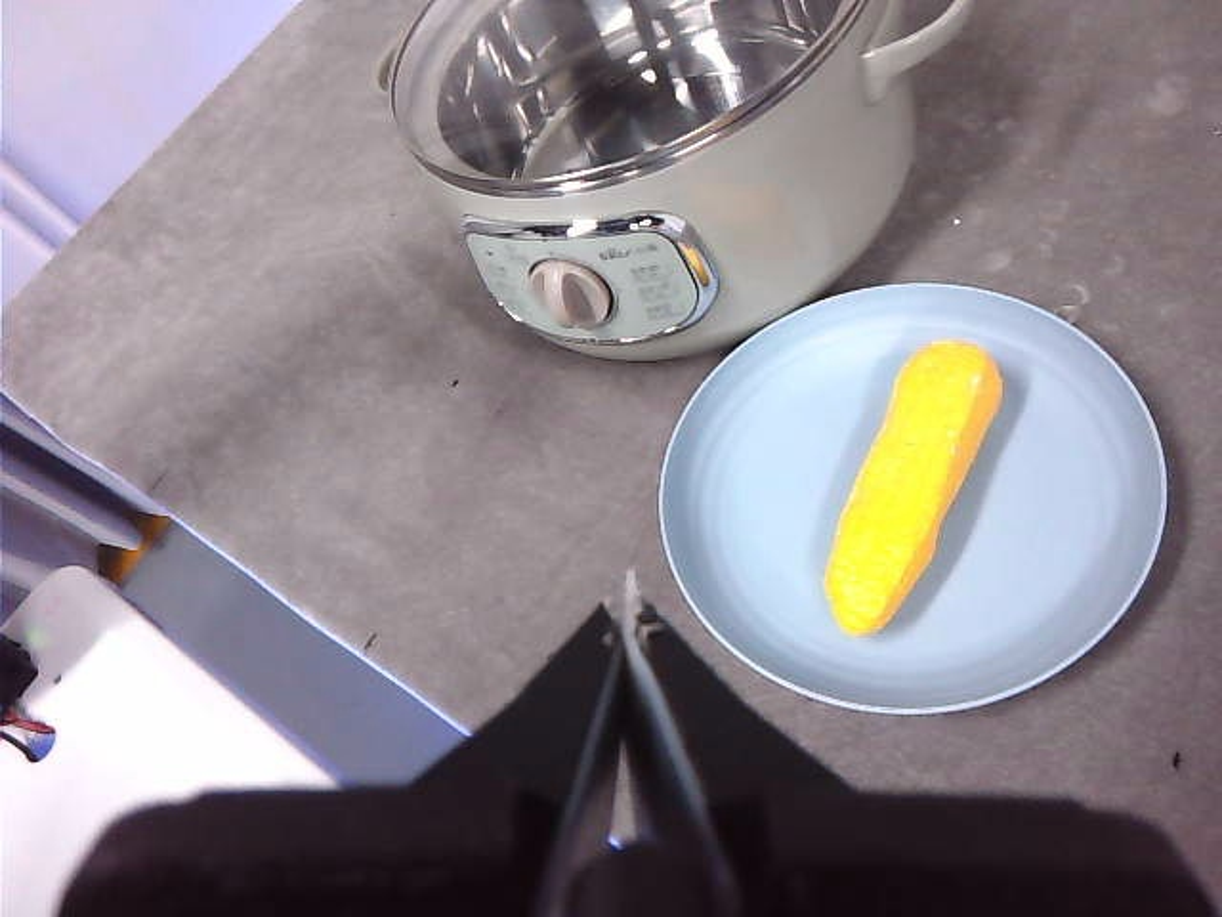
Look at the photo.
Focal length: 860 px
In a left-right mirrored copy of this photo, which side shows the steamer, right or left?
Left.
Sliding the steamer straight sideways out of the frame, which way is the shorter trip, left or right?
Right.
